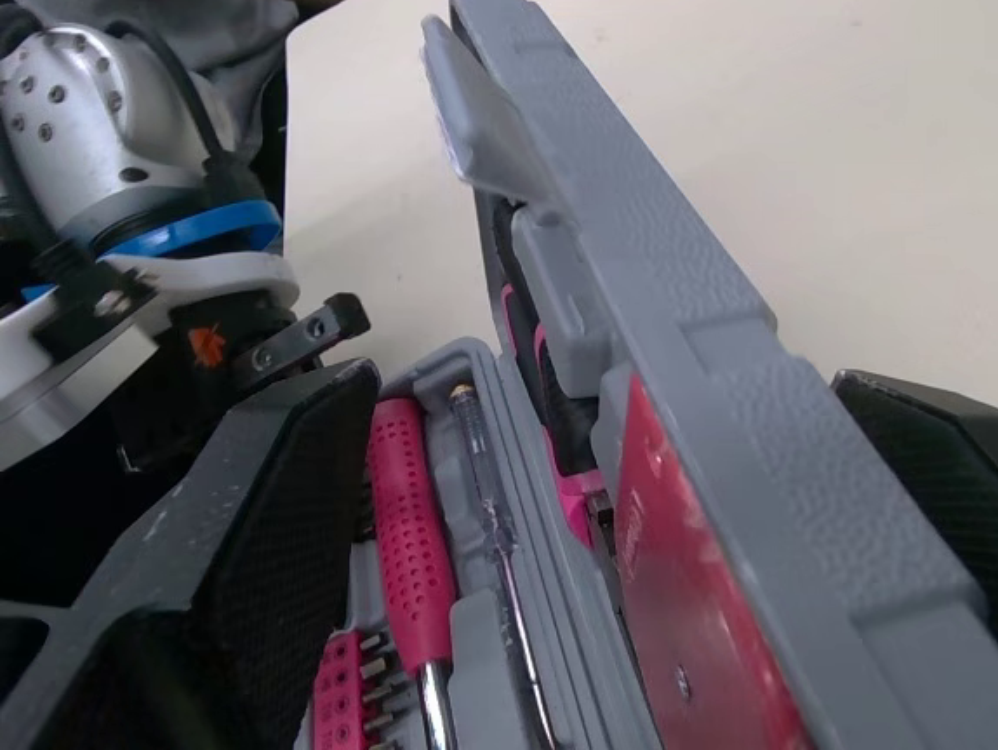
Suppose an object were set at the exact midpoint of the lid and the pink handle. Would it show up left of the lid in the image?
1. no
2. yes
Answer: 2
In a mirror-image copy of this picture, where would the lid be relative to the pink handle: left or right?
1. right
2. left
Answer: 2
